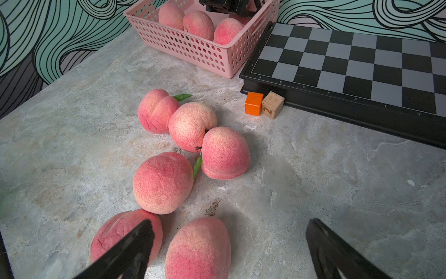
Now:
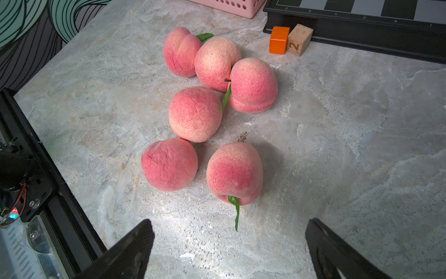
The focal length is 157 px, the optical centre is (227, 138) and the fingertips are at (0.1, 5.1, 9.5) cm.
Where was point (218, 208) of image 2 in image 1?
out of view
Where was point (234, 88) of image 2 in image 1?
[204, 160]
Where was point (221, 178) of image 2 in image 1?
[176, 275]
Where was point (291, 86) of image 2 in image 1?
[265, 149]
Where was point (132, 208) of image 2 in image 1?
out of view
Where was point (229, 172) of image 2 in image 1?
[185, 269]
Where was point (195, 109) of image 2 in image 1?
[159, 184]
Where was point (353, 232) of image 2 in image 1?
out of view
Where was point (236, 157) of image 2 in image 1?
[196, 246]
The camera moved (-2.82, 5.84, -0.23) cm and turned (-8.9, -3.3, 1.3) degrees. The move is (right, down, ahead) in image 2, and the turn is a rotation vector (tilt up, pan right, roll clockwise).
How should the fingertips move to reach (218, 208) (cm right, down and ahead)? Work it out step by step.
Same point in image 1: out of view, so can't triangulate
Depth by eye ≈ 23.2 cm
Right of the camera ≈ -1.3 cm
Down from the camera ≈ 9.7 cm
From the fingertips = (right, down, depth) − fingertips = (-1.3, 9.7, 23.2) − (0.1, 5.1, 9.5) = (-1.4, 4.6, 13.7) cm
Between the fingers? no
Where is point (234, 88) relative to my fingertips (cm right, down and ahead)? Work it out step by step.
Same point in image 1: (204, 160)
Lens distortion: small, but non-square pixels can throw off triangulation
Depth by eye ≈ 21.8 cm
Right of the camera ≈ 1.1 cm
Down from the camera ≈ -6.4 cm
From the fingertips = (right, down, depth) − fingertips = (1.1, -6.4, 21.8) − (0.1, 5.1, 9.5) = (1.0, -11.5, 12.3) cm
Between the fingers? no
